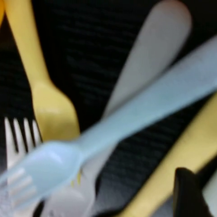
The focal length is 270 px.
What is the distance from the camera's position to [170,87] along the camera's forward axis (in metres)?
0.165

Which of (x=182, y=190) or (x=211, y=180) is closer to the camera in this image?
(x=182, y=190)

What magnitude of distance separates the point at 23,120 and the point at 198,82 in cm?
12.5

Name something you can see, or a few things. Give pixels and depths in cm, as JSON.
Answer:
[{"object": "yellow spoon", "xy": [204, 144], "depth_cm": 16.9}, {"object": "blue fork", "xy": [158, 109], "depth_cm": 16.8}]

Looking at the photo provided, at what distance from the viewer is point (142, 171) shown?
7.21 inches

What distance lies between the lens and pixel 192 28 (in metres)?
0.166

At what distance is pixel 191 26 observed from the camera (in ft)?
0.543

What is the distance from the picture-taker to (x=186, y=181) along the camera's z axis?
0.322ft

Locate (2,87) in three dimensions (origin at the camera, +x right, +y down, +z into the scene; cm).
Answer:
(-7.6, -1.5, 20.1)

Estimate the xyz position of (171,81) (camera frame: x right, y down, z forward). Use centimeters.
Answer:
(3.8, -1.7, 16.5)

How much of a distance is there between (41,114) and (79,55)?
48 millimetres

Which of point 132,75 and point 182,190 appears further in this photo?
point 132,75

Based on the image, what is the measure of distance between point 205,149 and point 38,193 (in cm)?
11.6

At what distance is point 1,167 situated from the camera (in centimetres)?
20.9

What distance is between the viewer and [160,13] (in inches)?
6.50

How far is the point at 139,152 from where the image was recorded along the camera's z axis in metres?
0.179
